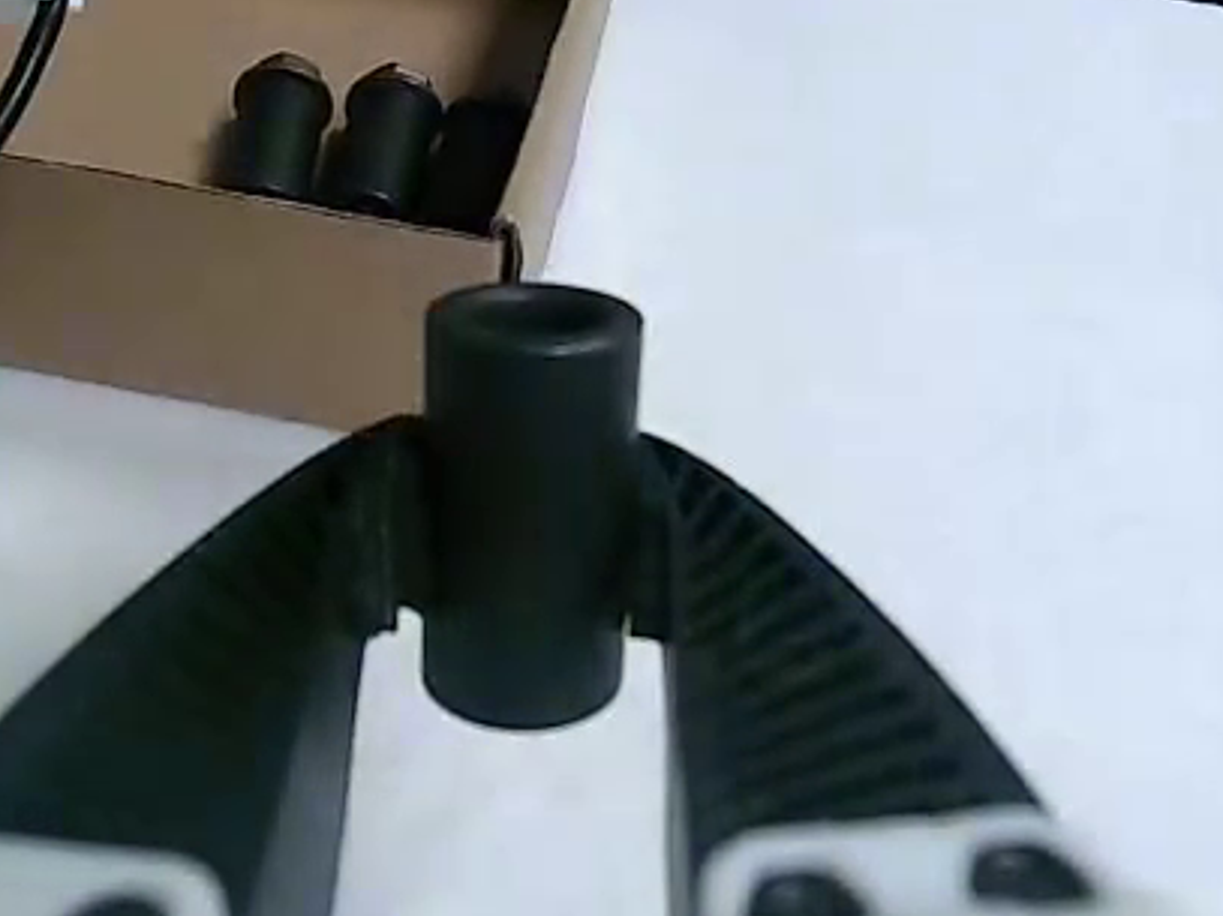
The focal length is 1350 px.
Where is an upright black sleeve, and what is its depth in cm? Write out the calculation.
Pixel: (530, 415)
Edge pixels: (517, 729), (540, 285)
Size in the image = √((540 - 517)² + (729 - 285)²) = 445 px
True size ≈ 4.2 cm
Depth = focal length × true size / size in the image = 1350 × 4.2 / 445 = 12.7 cm
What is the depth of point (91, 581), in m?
0.222
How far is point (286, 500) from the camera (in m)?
0.120
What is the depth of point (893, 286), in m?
0.298
